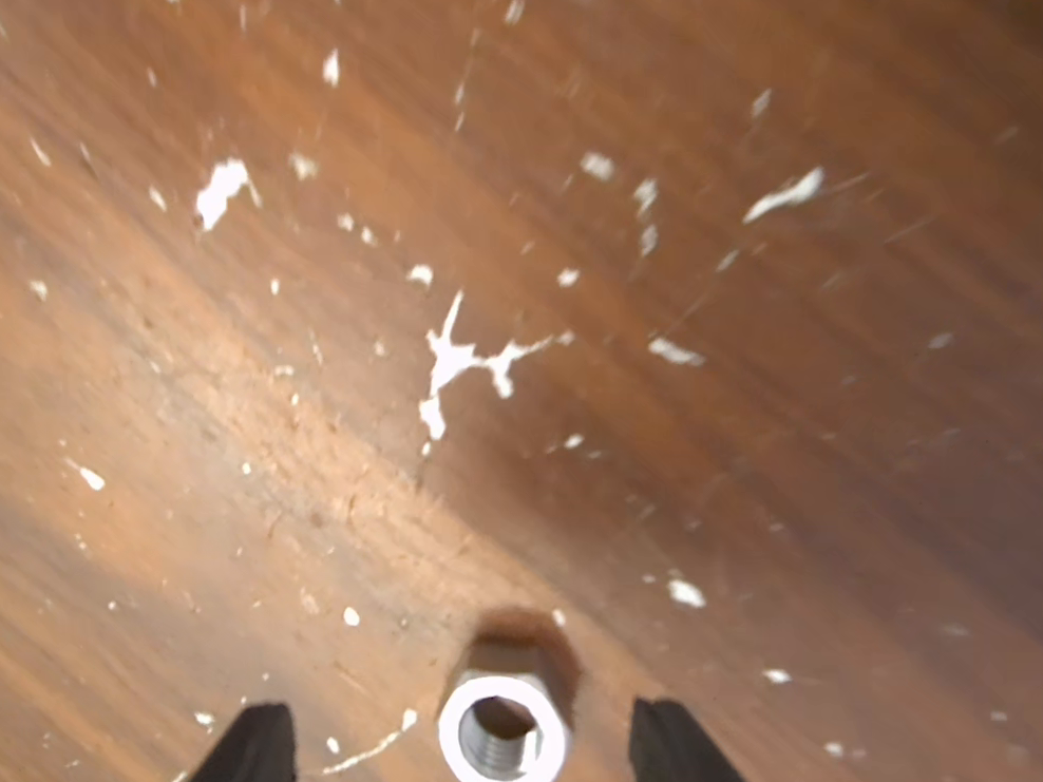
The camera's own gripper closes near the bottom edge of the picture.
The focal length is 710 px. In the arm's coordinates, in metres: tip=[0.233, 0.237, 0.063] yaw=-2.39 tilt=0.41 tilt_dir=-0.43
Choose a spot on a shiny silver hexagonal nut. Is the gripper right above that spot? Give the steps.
Shiny silver hexagonal nut: at (500, 724)
Going straight down, the gripper lands at: (500, 596)
Gap right in the picture: about 0.000 m
Gap up in the picture: about -0.023 m
Picture right, in the arm's axes = (cos(yaw), sin(yaw)) = (cos(-2.39), sin(-2.39)) = (-0.731, -0.683)
Picture up, in the arm's axes = (-sin(yaw), cos(yaw)) = (0.683, -0.731)
Move = gap right * picture right + gap up * picture up = 0.000 * (-0.731, -0.683) + (-0.023) * (0.683, -0.731) = (-0.016, 0.017) m
New position = tip + move = (0.233, 0.237) + (-0.016, 0.017) = (0.217, 0.254) m
Length of the move = sqrt((-0.016)^2 + 0.017^2) = 0.023 m
Lined up (within 0.02 m)? 0.023 >= 0.02, so no
